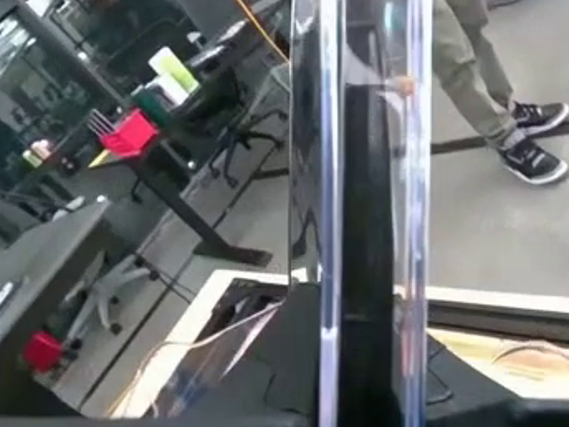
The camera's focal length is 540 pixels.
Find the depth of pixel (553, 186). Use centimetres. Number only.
176.6
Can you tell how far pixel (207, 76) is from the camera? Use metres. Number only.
2.412
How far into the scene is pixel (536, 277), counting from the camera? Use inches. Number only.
61.1
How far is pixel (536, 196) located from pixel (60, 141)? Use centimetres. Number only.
287.6
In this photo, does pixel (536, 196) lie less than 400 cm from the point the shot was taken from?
yes
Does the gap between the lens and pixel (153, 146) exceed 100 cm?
yes
